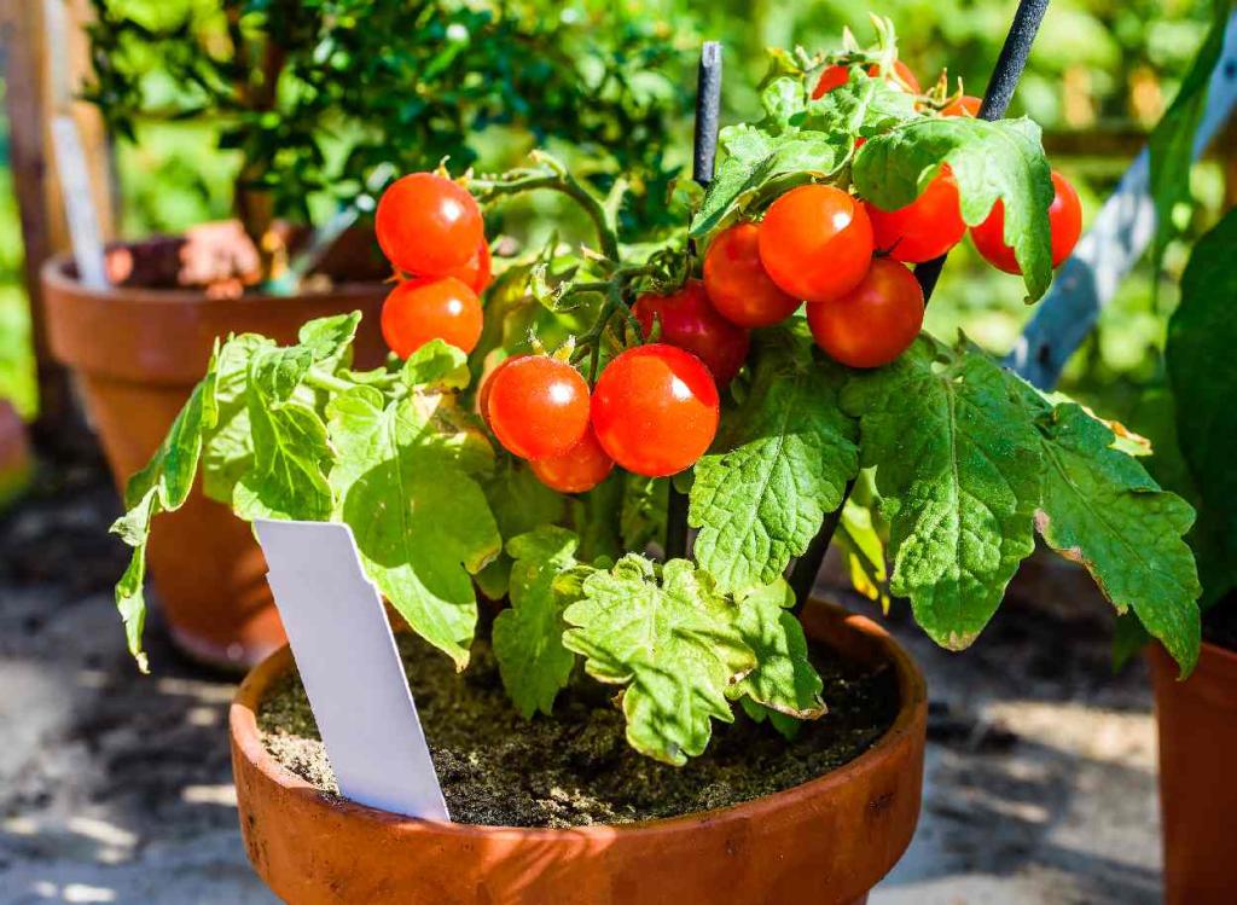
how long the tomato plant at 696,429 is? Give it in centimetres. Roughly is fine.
approximately 25 cm

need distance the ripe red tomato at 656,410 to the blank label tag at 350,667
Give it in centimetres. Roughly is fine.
approximately 10 cm

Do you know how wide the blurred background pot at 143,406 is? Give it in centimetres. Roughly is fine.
approximately 17 cm

